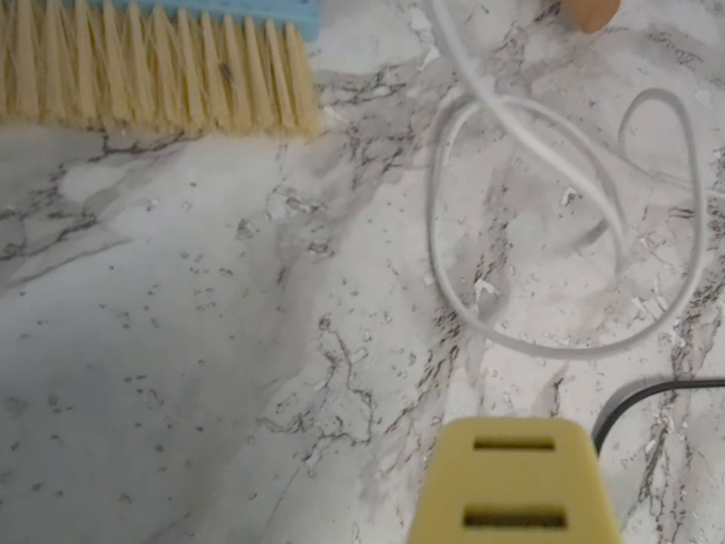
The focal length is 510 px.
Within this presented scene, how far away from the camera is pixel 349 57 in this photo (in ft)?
0.692

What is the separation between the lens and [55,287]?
0.533ft

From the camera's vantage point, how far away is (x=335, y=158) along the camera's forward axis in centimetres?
19.4

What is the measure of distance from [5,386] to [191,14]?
11.7cm

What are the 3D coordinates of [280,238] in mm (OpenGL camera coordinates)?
(-24, 9, -179)

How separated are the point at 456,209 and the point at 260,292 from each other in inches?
3.02

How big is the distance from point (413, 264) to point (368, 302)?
22 millimetres

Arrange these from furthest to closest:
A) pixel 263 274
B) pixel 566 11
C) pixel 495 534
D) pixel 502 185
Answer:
pixel 566 11 > pixel 502 185 > pixel 263 274 > pixel 495 534

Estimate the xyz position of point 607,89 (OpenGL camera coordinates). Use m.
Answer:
(0.123, 0.087, -0.240)

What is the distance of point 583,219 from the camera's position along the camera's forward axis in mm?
210

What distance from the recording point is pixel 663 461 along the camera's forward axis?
17.7 cm

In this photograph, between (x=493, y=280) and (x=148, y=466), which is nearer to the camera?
(x=148, y=466)

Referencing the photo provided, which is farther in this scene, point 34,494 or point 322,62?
point 322,62

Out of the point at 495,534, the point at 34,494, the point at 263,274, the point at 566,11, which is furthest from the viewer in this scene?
the point at 566,11

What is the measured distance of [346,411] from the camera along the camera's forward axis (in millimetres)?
164

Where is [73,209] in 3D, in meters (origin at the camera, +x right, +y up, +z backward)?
(-0.077, 0.015, -0.171)

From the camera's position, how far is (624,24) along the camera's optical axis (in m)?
0.261

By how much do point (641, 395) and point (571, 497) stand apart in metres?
0.143

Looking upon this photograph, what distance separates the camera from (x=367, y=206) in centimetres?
19.0

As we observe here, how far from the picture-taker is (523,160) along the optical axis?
0.699 feet

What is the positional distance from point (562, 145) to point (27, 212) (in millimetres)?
189

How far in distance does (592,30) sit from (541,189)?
9.0 cm

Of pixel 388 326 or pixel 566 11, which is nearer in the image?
pixel 388 326
